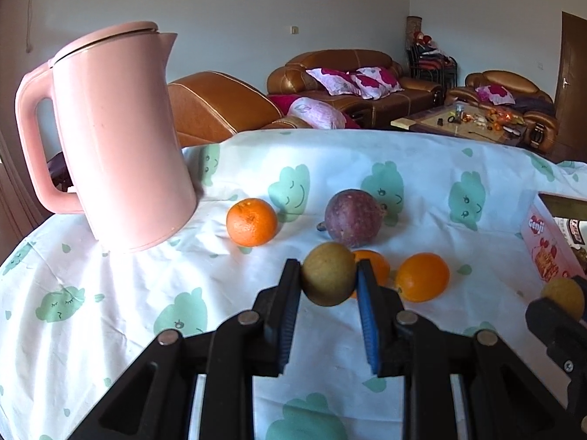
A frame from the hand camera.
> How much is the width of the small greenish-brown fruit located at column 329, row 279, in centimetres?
2.3 cm
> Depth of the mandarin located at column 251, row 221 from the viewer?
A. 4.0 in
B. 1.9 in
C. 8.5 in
C.
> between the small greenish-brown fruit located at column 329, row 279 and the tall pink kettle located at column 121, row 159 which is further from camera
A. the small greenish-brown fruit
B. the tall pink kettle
B.
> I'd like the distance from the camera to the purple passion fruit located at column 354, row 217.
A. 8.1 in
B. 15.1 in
A.
